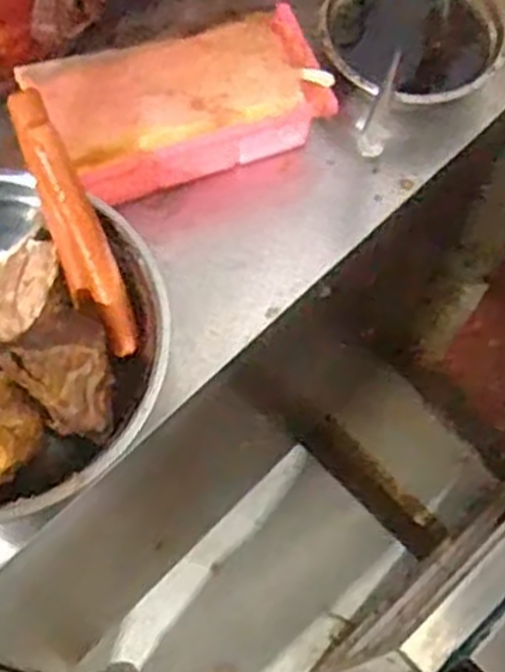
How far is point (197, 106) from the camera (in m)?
0.654
